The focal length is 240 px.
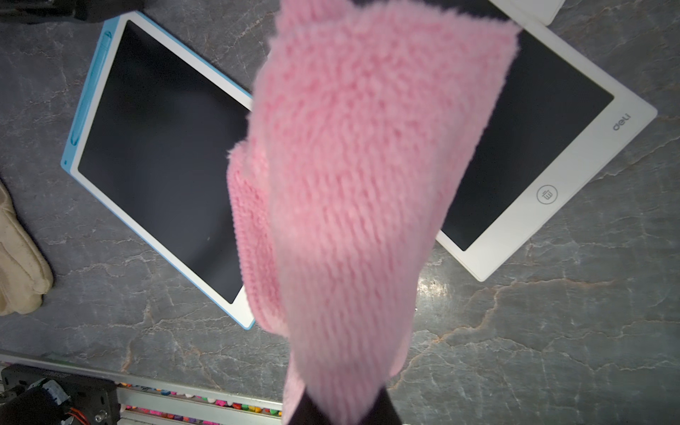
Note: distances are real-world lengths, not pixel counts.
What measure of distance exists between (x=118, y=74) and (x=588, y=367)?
0.495 meters

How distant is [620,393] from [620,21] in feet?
0.853

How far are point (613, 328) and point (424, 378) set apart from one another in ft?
0.495

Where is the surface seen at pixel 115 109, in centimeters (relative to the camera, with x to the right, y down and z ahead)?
(-23.2, -9.7, 24.7)

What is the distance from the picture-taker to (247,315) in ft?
0.812

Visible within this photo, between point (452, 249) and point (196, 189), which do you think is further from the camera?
point (196, 189)

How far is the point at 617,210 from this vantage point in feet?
0.574

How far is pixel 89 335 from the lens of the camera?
0.304m

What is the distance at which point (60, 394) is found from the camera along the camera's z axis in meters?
0.315

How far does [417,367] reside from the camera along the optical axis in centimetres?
22.1

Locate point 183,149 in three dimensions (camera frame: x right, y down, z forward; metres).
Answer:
(-0.156, -0.056, 0.238)

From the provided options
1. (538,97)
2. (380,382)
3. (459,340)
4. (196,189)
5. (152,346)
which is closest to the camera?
(380,382)

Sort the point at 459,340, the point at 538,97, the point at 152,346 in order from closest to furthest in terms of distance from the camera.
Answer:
1. the point at 538,97
2. the point at 459,340
3. the point at 152,346

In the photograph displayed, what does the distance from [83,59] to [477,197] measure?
1.336 feet

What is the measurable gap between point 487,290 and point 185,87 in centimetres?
32.4

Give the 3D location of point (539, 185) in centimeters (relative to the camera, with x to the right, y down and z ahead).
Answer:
(15.3, -1.7, 18.2)

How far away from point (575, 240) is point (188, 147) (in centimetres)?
34.4

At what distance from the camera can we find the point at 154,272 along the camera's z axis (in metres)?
0.267

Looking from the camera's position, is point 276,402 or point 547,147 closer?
point 547,147

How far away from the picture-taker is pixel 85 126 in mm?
258

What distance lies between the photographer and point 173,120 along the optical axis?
236 millimetres

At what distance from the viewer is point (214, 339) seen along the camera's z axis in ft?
0.865

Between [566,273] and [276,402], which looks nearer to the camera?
[566,273]
